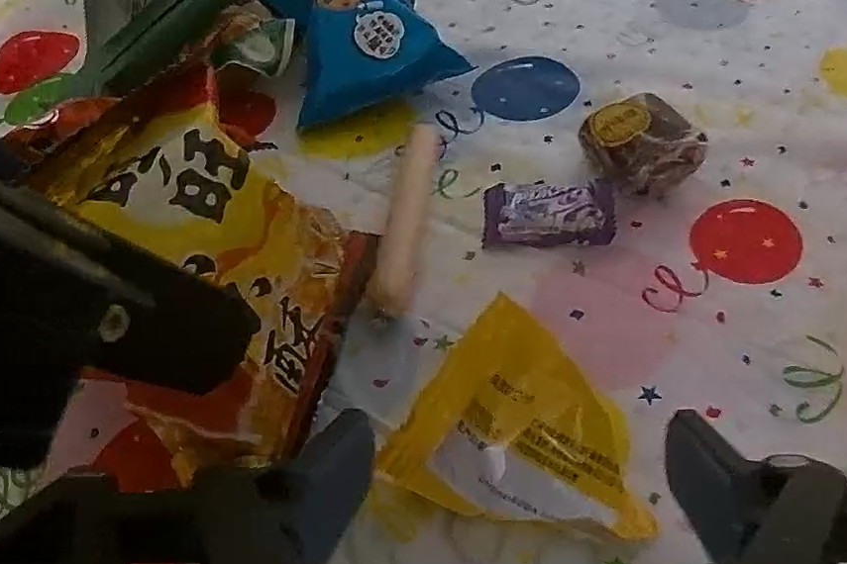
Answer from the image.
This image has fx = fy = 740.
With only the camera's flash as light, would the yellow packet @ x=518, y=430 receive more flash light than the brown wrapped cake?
yes
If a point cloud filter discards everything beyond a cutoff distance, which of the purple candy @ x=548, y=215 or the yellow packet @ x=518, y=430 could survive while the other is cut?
the yellow packet
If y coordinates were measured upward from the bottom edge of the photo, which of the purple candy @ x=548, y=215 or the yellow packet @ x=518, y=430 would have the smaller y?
the yellow packet
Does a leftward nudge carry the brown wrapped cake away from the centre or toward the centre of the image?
toward the centre
